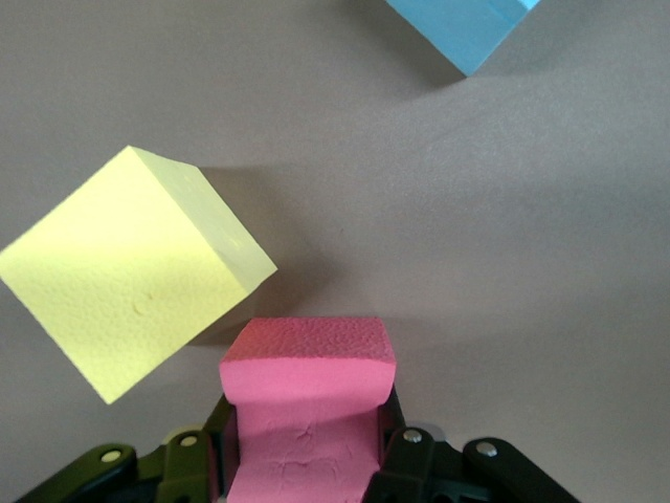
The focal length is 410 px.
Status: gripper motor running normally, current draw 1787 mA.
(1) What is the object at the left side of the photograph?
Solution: A pale yellow cube
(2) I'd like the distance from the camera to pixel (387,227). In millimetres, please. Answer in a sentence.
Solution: Pixel (387,227) has a depth from the camera of 187 mm.
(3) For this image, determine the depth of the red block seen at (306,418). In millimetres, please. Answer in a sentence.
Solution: The red block seen at (306,418) sits 133 mm from the camera.
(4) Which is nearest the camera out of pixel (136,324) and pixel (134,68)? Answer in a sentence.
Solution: Of pixel (136,324) and pixel (134,68), nearest the camera position is pixel (136,324).
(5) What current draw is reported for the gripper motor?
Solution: 1787 mA
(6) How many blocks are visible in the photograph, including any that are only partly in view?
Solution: Three blocks are visible.
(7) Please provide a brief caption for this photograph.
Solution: Gripper holding a pink block near other coloured blocks
